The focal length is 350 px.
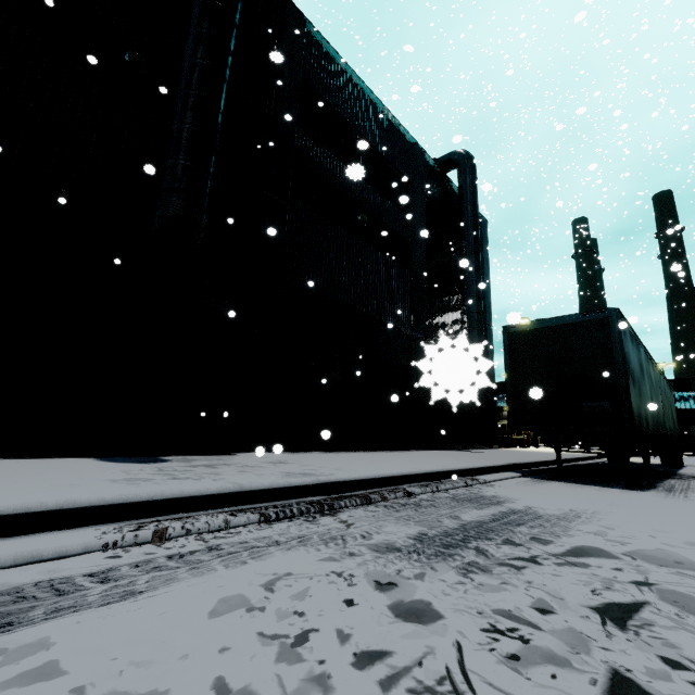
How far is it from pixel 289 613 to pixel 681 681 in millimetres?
1701

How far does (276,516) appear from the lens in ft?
11.6

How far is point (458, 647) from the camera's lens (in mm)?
1575

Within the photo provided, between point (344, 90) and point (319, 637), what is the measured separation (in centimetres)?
1700

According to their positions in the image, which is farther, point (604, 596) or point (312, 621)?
point (604, 596)

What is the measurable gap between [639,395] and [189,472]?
1027 cm

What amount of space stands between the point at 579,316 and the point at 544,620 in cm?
854

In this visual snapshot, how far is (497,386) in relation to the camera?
6228 centimetres

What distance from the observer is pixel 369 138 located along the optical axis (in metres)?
14.8

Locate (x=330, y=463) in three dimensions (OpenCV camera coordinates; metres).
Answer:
(-0.34, 2.36, 7.09)

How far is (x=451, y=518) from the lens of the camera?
402cm

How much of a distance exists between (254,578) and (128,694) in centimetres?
101

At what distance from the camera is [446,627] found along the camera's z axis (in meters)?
1.73

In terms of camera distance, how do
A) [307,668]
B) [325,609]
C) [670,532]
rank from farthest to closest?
[670,532] → [325,609] → [307,668]

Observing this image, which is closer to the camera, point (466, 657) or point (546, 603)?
point (466, 657)

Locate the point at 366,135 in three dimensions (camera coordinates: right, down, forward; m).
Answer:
(0.80, -8.98, 14.70)

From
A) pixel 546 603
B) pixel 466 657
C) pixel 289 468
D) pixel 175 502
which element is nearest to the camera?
pixel 466 657

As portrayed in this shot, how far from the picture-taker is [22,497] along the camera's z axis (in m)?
2.66

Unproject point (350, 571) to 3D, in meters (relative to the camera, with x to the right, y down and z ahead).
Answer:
(0.02, 1.53, 2.37)

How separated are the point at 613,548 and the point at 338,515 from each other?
103 inches

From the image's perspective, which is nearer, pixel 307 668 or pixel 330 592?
pixel 307 668

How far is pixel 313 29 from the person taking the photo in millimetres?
12727

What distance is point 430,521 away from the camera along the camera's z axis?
12.4ft
